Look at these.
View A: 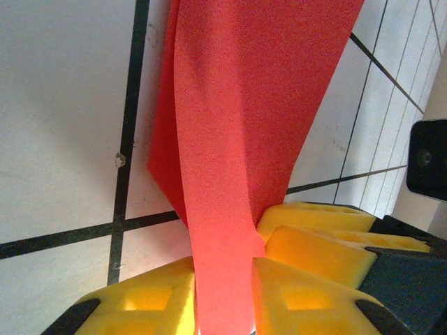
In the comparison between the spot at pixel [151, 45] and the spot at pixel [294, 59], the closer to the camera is the spot at pixel [151, 45].
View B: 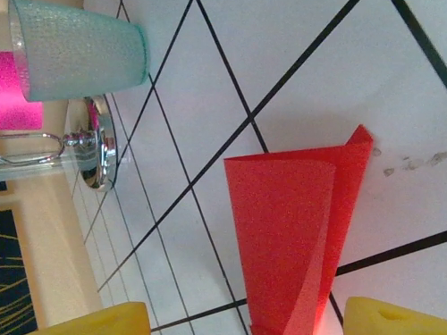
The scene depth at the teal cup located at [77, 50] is 27.6 centimeters.
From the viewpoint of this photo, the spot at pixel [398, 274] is 14.6 centimeters away.
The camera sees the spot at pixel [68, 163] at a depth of 71.1 centimeters.
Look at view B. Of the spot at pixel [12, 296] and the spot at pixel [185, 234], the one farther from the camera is the spot at pixel [12, 296].
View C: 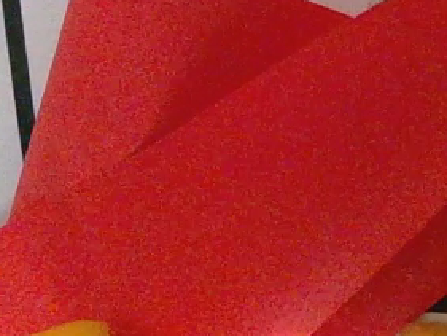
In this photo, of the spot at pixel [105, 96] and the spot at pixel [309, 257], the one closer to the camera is the spot at pixel [309, 257].
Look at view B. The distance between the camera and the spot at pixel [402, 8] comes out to 13.1 centimeters.
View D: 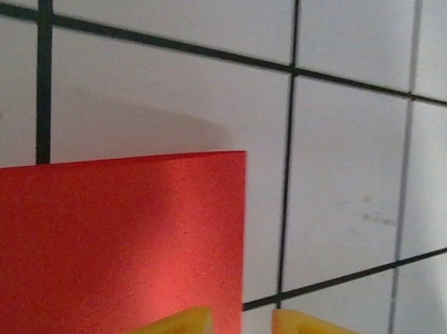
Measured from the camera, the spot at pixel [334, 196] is 20.2 centimeters away.
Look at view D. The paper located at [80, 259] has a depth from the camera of 10.6 centimeters.
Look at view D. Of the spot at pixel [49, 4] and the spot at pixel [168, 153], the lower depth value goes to the spot at pixel [49, 4].
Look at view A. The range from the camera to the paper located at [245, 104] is 11.0 centimeters.
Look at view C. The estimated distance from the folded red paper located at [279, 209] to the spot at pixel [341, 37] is 2.2 centimeters.
